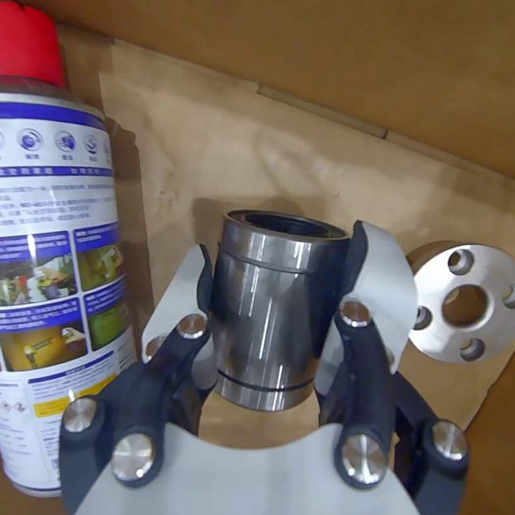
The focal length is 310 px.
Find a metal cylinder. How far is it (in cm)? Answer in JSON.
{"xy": [279, 265], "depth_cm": 9.5}
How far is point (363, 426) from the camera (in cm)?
6.2
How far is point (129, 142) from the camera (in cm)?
15.1
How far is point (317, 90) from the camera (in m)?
0.117
